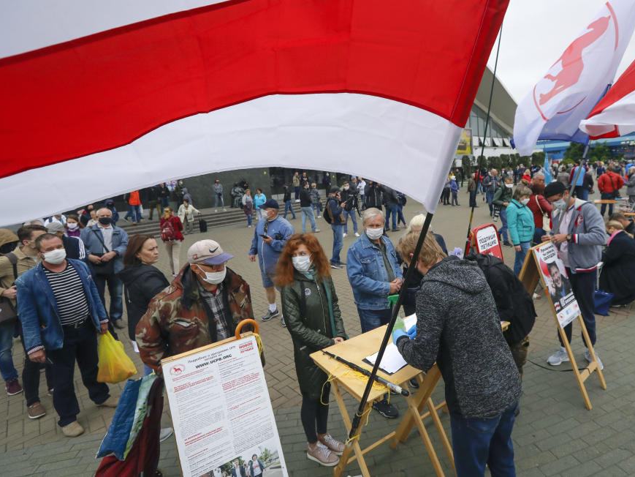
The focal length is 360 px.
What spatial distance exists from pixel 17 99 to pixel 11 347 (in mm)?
4597

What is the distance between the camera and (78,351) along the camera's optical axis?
417cm

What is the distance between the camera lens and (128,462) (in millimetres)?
2450

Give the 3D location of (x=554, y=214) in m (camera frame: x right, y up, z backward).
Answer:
(3.10, 0.31, -4.69)

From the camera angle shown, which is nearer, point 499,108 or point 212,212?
point 212,212

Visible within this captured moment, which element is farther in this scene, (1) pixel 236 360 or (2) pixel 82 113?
(1) pixel 236 360

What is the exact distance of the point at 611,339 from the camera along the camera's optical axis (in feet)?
16.0

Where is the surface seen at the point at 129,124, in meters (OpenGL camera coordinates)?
(-0.80, 0.49, -1.58)

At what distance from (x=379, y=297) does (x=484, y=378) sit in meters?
1.83

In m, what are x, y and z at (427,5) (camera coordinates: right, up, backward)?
(0.45, 0.95, -1.48)

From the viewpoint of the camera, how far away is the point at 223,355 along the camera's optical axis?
7.92 ft

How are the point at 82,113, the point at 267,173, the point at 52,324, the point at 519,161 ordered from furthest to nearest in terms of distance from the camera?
the point at 519,161
the point at 267,173
the point at 52,324
the point at 82,113

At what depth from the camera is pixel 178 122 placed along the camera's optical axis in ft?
5.48

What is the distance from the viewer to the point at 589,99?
377 centimetres

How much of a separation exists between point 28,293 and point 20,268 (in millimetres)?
1352

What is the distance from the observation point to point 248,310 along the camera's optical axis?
308 centimetres

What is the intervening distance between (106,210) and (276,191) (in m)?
22.1

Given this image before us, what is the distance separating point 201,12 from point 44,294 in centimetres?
350

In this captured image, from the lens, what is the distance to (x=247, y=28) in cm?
156

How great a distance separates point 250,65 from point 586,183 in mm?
13627

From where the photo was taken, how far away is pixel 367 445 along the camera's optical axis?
134 inches

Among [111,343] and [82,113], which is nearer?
[82,113]

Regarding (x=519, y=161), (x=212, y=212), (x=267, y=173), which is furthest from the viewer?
(x=519, y=161)
